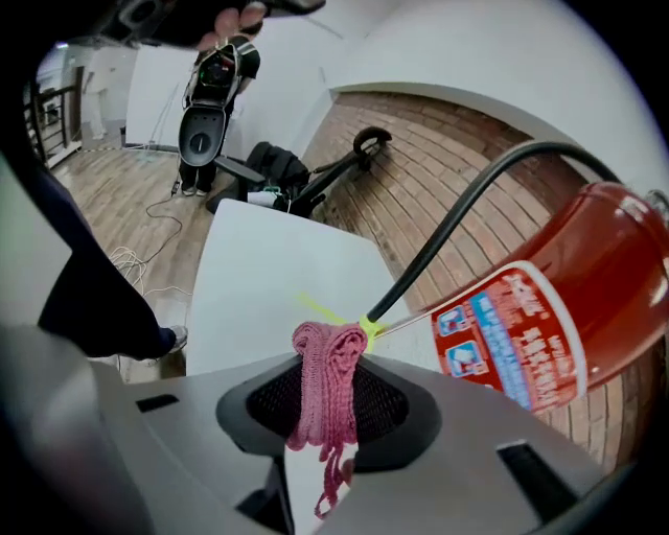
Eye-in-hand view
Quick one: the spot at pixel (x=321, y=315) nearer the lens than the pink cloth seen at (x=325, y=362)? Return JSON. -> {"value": false}
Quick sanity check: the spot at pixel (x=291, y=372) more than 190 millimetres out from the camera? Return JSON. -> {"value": false}
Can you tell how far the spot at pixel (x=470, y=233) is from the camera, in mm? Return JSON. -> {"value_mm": 377}
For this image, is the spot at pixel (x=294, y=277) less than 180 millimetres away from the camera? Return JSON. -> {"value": false}
